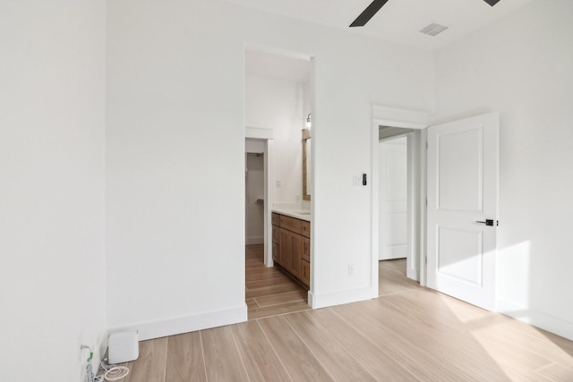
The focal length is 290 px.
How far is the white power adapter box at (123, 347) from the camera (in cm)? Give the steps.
Edges: (123, 330), (123, 363)
Real size: about 23.0 cm
Size in pixels = 363 - 330 = 33 px
Depth = focal length * real size / size in pixels = 290 * 23.0 / 33 = 202.1 cm
